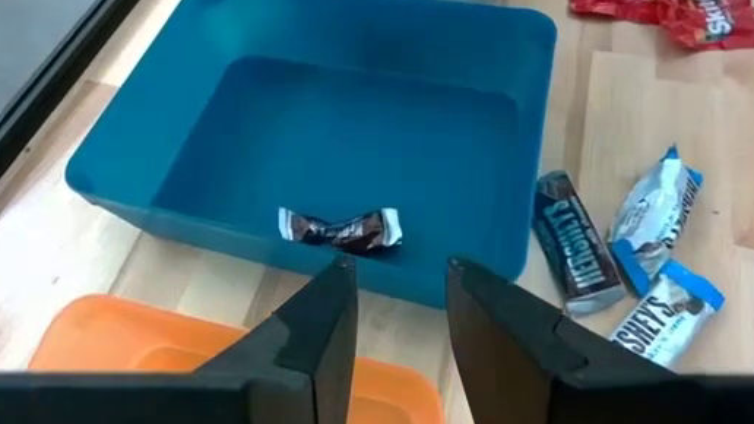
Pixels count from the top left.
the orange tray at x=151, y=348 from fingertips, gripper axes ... Left by 13.2 cm, down by 12.4 cm, forward by 13.0 cm.
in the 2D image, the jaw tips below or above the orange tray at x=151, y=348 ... Above.
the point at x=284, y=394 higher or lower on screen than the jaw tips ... Lower.
